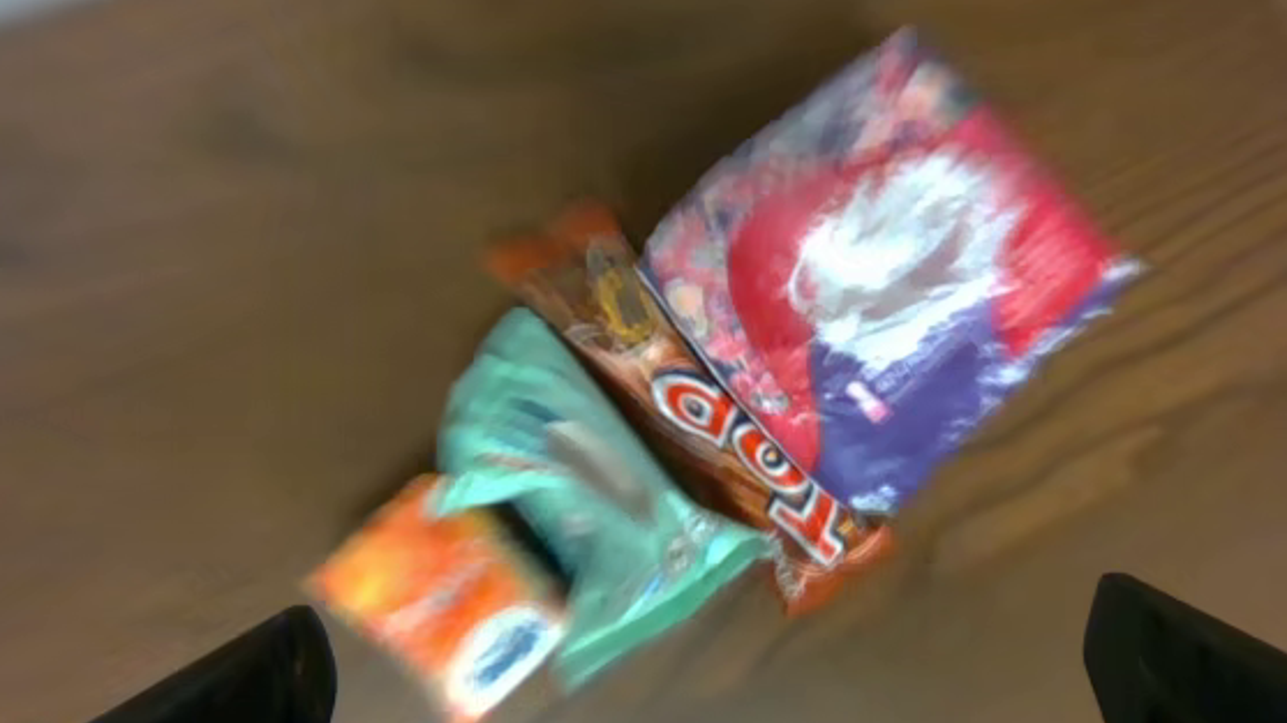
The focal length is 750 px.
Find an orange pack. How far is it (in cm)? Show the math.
Pixel: (430, 583)
Endpoints: (370, 521), (525, 677)
Apparent size = sqrt((525 - 370)^2 + (677 - 521)^2) = 220 px
Physical size ≈ 7.3 cm
Distance from the camera = focal length * physical size / apparent size = 750 * 7.3 / 220 = 24.9 cm
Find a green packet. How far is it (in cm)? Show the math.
Pixel: (544, 453)
Endpoints: (449, 400), (678, 622)
Apparent size = sqrt((678 - 449)^2 + (622 - 400)^2) = 319 px
Physical size ≈ 10.9 cm
Distance from the camera = focal length * physical size / apparent size = 750 * 10.9 / 319 = 25.6 cm
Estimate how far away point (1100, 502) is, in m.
0.31
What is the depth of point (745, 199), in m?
0.25
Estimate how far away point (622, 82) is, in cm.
30.3
